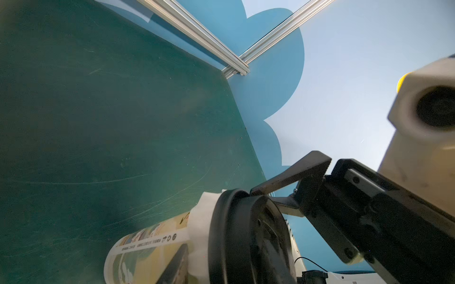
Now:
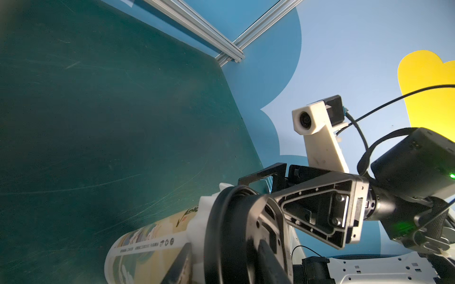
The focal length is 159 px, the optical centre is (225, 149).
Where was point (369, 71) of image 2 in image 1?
[369, 87]
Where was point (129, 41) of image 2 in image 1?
[144, 52]
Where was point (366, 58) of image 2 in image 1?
[366, 75]
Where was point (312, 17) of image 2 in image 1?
[315, 36]
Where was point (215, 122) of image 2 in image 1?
[219, 129]
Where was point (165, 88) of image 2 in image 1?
[174, 96]
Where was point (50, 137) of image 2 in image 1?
[71, 134]
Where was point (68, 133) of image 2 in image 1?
[87, 132]
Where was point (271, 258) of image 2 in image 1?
on the gripper
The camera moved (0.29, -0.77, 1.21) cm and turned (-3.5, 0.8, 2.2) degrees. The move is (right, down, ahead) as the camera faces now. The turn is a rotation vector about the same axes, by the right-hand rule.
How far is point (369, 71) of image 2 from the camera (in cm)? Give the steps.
Match in image 1: (369, 87)
Lens distortion: small
With the camera's turn undone = (369, 87) rotated by (3.5, -0.8, -2.2) degrees = (366, 71)
Shift in x = 366 - 369 = -3 px, too small to triangulate
Depth ≈ 47.4 cm
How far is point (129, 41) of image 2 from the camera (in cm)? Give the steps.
Match in image 1: (144, 52)
Lens distortion: small, but non-square pixels can throw off triangulation
Depth ≈ 26.8 cm
